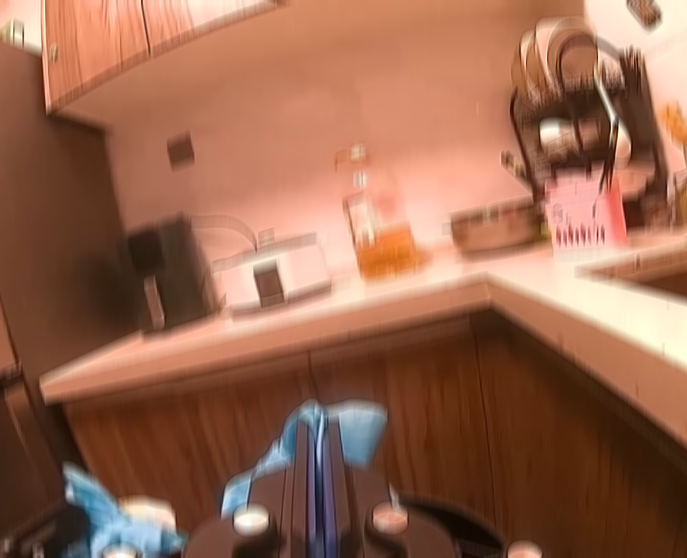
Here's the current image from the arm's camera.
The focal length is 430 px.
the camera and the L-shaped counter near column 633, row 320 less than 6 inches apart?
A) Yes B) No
B)
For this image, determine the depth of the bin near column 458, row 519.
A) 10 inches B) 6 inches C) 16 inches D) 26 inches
A)
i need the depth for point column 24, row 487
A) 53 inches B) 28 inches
B)
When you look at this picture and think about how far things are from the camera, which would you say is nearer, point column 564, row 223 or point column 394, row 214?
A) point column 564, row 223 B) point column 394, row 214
A)
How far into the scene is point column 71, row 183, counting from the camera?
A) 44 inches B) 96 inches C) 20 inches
A)
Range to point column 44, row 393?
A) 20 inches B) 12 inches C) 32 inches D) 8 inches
C)
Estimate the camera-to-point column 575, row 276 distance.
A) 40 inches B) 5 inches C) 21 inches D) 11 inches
C)
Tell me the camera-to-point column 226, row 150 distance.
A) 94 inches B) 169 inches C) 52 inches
C)
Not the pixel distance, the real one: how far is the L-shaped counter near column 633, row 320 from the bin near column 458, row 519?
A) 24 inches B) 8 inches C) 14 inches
B)
